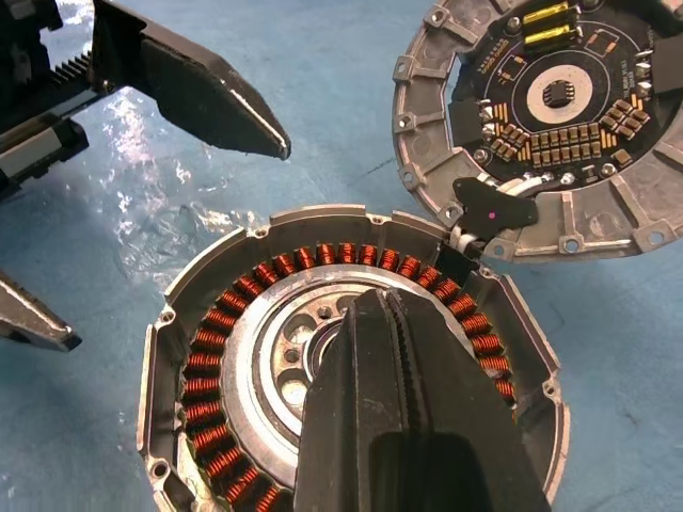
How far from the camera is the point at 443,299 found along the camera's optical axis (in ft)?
0.379

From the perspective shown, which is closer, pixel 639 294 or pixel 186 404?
pixel 186 404

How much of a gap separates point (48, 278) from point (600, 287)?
0.658ft

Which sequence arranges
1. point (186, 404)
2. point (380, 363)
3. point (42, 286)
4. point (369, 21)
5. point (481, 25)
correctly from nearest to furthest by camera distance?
point (380, 363) < point (186, 404) < point (481, 25) < point (42, 286) < point (369, 21)

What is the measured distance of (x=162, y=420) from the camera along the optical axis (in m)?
0.094

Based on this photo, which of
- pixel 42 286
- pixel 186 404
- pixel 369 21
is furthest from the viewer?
pixel 369 21

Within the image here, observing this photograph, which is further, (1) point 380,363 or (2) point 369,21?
(2) point 369,21

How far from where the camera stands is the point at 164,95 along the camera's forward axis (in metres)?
0.133

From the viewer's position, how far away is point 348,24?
29.5 cm

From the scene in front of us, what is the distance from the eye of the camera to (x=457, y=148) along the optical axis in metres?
0.124

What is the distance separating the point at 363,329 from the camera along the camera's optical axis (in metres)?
0.080

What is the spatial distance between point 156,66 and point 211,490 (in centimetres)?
11.7

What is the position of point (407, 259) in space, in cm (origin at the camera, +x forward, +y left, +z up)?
(12.6, -2.1, 0.0)

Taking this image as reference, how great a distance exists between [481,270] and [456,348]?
4.8 centimetres

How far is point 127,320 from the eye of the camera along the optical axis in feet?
0.452

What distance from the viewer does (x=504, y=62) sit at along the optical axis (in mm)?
121

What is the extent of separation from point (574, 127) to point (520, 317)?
0.053m

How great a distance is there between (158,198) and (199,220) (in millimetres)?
22

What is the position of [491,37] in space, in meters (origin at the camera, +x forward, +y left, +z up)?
(0.122, -0.045, 0.065)

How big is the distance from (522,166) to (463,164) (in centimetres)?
1.6

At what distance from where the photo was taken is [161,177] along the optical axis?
0.592 ft

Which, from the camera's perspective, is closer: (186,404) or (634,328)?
(186,404)

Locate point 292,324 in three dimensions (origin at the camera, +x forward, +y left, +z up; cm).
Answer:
(11.4, 1.2, -1.8)
